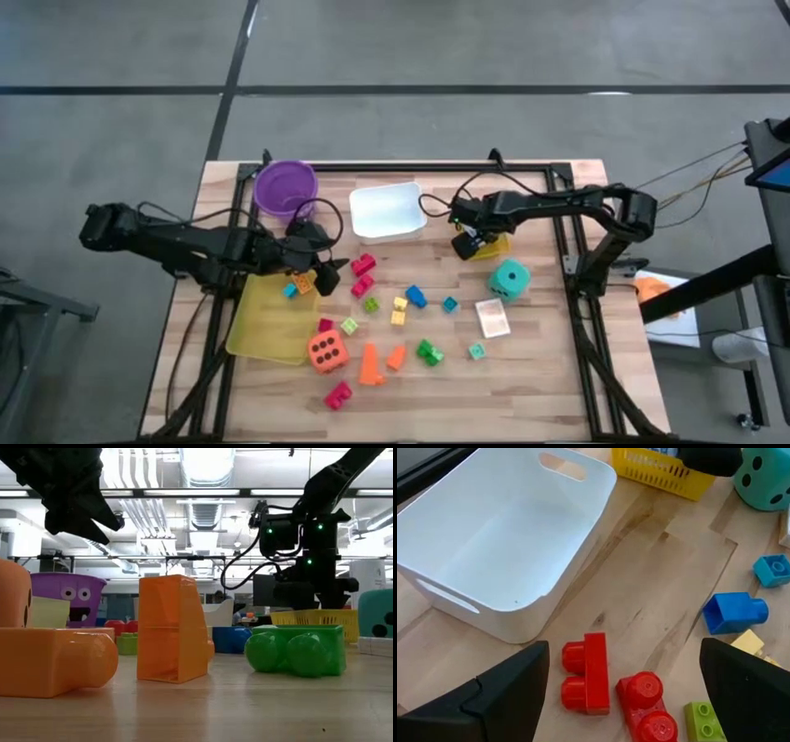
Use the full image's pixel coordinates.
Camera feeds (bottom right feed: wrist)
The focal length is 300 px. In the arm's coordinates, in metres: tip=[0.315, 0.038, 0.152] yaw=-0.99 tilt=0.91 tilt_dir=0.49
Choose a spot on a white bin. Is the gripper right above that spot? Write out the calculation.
White bin: at (488, 535)
Where the gripper would land: (586, 726)
Offset right in the image ≈ -0.117 m
Offset up in the image ≈ 0.200 m
Image right, in the arm's axes = (cos(yaw), sin(yaw)) = (cos(-0.99), sin(-0.99)) = (0.549, -0.836)
Image up, in the arm's axes = (-sin(yaw), cos(yaw)) = (0.836, 0.549)
Move = offset right * image right + offset up * image up = -0.117 * (0.549, -0.836) + 0.200 * (0.836, 0.549) = (0.103, 0.208) m
Goal = tip + move = (0.315, 0.038) + (0.103, 0.208) = (0.418, 0.246) m
Distance to move = sqrt(0.103^2 + 0.208^2) = 0.232 m
Lined up (within 0.02 m)? 0.232 >= 0.02, so no
